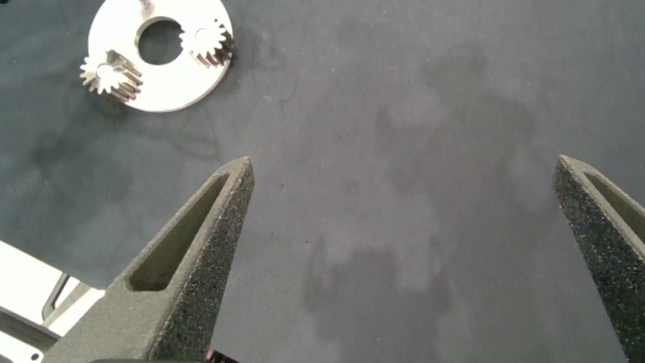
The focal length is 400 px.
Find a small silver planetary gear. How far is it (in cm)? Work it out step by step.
Location: (168, 86)
Edges: (93, 23), (230, 62)
Apparent span = √((230 - 93)² + (62 - 23)²) = 142 px
Actual span ≈ 14.0 cm
Depth = focal length · actual span / apparent span = 400 · 14.0 / 142 = 39.4 cm
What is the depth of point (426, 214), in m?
0.368
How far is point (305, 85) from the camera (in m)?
0.382
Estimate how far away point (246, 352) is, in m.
0.354
